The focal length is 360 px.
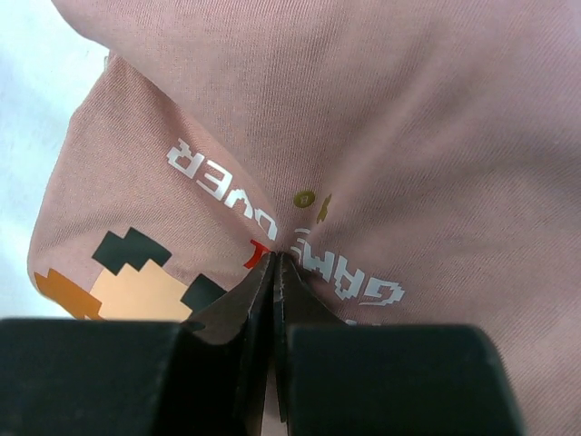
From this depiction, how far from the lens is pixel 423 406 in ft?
0.10

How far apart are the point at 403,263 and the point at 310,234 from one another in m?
0.04

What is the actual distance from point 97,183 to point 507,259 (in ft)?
0.52

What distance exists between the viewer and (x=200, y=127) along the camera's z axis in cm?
14.4

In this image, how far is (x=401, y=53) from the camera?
105 millimetres

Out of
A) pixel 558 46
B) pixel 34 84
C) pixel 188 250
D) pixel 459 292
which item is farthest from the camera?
pixel 34 84

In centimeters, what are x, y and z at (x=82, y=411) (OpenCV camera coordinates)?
(-1.8, 1.6, 3.0)

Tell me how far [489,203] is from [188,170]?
111 millimetres

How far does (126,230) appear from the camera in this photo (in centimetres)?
14.9

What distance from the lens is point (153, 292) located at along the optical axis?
0.485 feet

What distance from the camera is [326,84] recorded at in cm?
11.1

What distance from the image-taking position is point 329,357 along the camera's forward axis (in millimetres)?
33

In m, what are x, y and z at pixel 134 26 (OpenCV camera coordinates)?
(-0.052, -0.066, 0.118)

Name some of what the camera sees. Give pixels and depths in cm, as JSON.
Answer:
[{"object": "cloth", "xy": [408, 118], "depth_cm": 11.0}]

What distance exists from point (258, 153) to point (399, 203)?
0.168 ft

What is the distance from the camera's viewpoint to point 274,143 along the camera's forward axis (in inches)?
4.82

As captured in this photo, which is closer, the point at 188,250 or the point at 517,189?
the point at 517,189

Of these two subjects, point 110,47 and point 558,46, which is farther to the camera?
point 110,47
